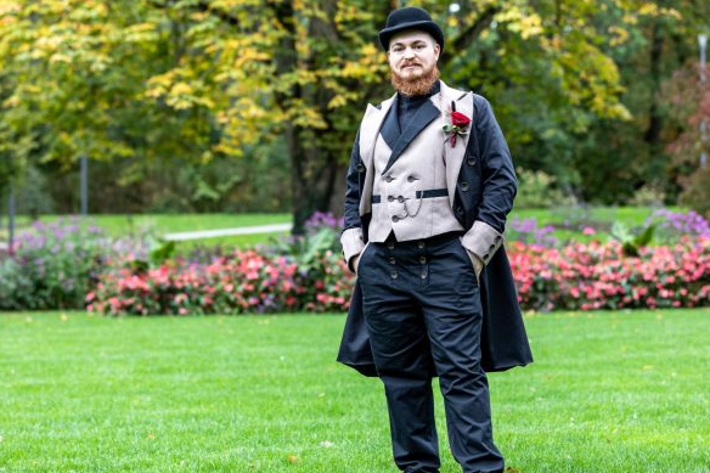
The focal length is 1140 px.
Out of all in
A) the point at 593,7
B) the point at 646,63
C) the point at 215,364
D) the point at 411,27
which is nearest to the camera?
the point at 411,27

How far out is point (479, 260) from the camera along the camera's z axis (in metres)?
4.53

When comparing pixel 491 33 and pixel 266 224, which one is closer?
pixel 491 33

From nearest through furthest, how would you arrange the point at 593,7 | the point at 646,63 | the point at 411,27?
the point at 411,27
the point at 593,7
the point at 646,63

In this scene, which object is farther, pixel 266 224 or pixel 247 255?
pixel 266 224

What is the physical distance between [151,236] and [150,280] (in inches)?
59.6

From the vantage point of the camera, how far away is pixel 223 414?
23.0ft

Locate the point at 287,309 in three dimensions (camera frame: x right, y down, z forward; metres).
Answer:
(-0.85, 0.91, 14.30)

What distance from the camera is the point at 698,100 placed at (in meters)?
19.7

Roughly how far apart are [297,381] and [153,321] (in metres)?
5.11

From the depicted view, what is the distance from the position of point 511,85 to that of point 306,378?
1571 cm

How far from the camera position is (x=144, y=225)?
17.6 m

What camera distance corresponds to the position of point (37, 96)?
1618 centimetres

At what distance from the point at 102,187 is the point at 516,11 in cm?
3348

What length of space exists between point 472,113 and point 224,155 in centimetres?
1689

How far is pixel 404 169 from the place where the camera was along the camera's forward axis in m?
4.65

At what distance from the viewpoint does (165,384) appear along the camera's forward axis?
8.32m

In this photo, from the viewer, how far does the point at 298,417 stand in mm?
6852

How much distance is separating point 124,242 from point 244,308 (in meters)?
2.57

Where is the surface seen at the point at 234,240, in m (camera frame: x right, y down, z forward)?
(-2.86, 0.09, 27.02)

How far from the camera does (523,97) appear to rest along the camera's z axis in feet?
68.7

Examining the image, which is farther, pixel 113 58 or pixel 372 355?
pixel 113 58

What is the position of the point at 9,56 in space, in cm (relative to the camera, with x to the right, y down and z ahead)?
(-456, -237, 1505)
